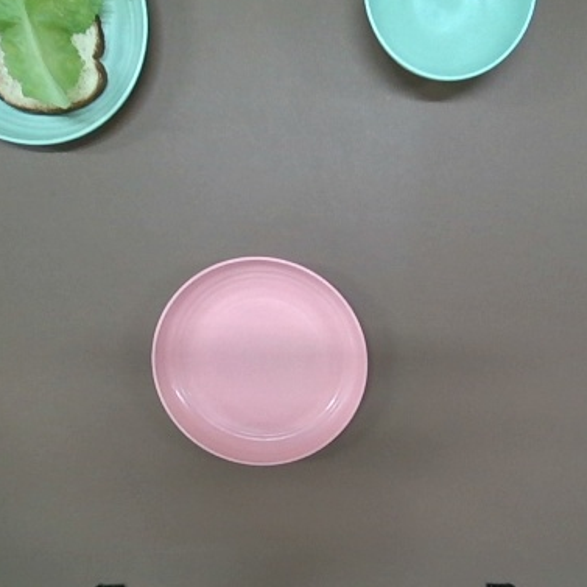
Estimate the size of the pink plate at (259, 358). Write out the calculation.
Real span ≈ 19.7 cm
Edges: (153, 361), (366, 361)
Span in pixels = 366 - 153 = 213 px
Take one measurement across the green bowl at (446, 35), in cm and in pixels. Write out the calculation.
Real span ≈ 11.8 cm
Edges: (376, 35), (523, 35)
Span in pixels = 523 - 376 = 147 px
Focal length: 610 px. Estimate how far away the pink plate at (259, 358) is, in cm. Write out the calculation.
Distance = focal length × real span / span in pixels = 610 × 19.7 / 213 = 56.4 cm
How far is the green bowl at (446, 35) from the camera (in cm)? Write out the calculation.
Distance = focal length × real span / span in pixels = 610 × 11.8 / 147 = 49.0 cm
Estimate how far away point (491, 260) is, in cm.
56.4
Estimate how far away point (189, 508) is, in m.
0.612
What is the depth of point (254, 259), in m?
0.534
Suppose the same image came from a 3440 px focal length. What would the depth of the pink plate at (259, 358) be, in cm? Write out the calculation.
Distance = focal length × real span / span in pixels = 3440 × 19.7 / 213 = 318.2 cm
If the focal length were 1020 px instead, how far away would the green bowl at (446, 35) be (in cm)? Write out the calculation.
Distance = focal length × real span / span in pixels = 1020 × 11.8 / 147 = 81.9 cm
